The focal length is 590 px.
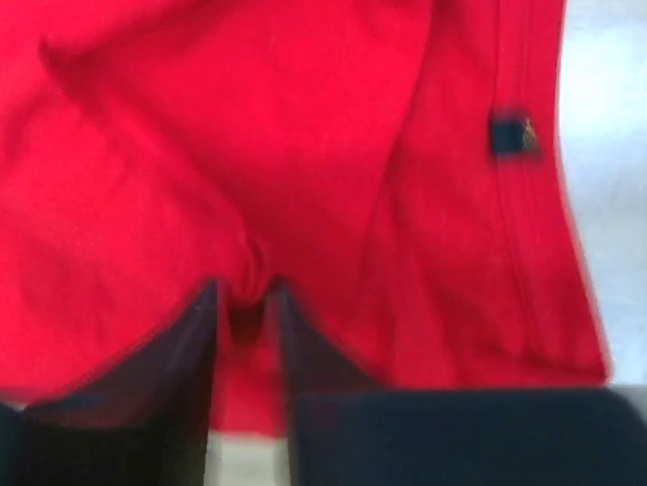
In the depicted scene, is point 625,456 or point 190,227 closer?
point 625,456

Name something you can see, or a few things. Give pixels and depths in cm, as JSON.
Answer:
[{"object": "shirt", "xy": [160, 118], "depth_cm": 22.3}]

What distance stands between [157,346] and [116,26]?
0.528 ft

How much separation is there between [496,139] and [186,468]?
16.0 centimetres

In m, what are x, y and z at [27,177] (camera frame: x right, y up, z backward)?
(-0.117, 0.026, -0.223)

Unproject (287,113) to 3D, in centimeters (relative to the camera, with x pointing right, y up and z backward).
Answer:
(-1.3, 4.7, -21.6)

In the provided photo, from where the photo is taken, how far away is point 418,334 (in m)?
0.212

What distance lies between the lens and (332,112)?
21.1 cm

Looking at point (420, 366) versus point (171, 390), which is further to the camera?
point (420, 366)

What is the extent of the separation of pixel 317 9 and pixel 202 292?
0.123m

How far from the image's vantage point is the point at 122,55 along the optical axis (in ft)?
0.723

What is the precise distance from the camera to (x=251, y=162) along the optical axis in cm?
21.9

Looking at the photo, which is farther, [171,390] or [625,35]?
[625,35]

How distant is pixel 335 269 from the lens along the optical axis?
21.6 cm

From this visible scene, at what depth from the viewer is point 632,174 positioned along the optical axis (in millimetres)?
203

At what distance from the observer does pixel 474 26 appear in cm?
20.1

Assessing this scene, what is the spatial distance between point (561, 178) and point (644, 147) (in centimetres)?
2.7

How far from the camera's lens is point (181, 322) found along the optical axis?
112 millimetres
